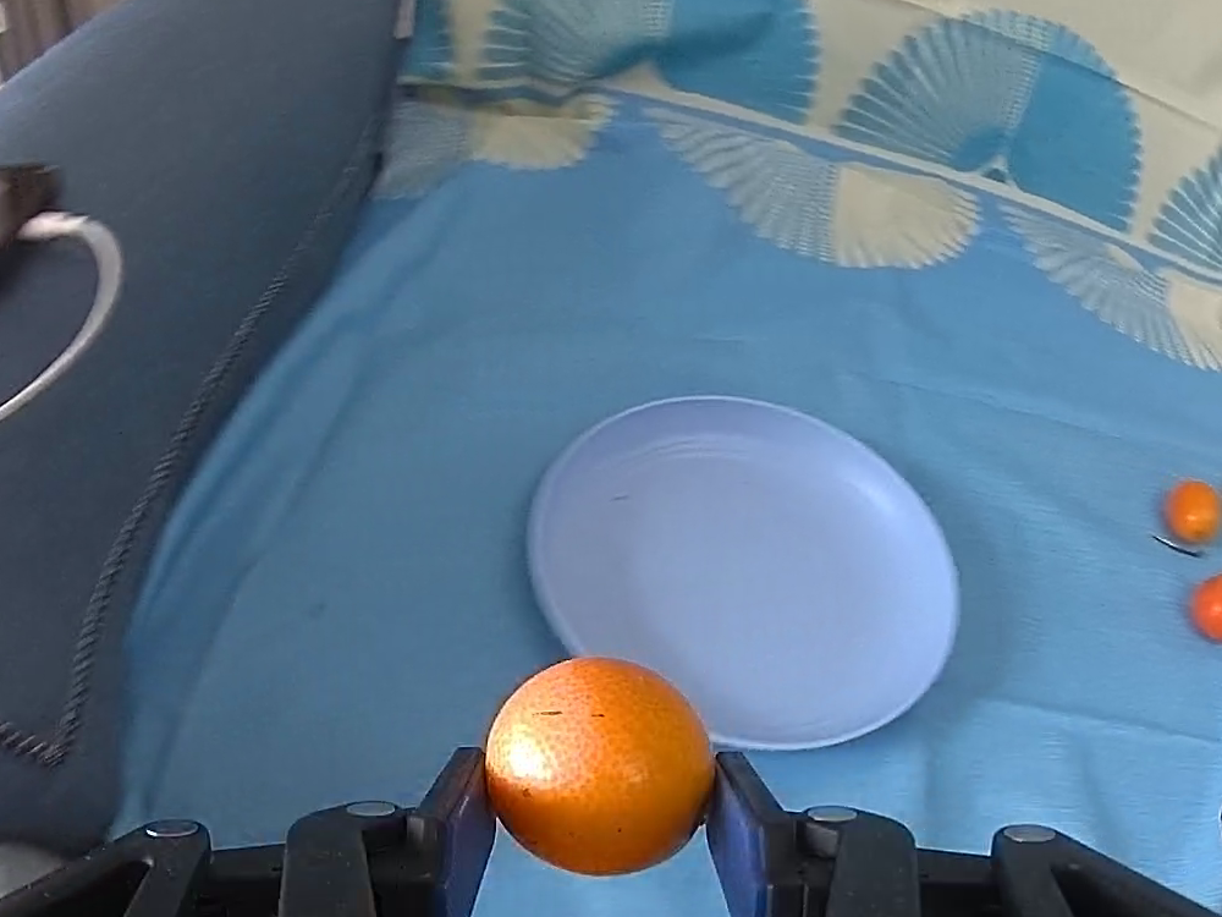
<question>Determine the physical width of the orange fruit at (600, 758).
Options: 11 millimetres | 56 millimetres | 19 millimetres | 33 millimetres</question>
<answer>33 millimetres</answer>
<question>The blue cloth at (335, 620) or the orange fruit at (600, 758): which one is farther away from the camera?
Options: the orange fruit | the blue cloth</question>
<answer>the blue cloth</answer>
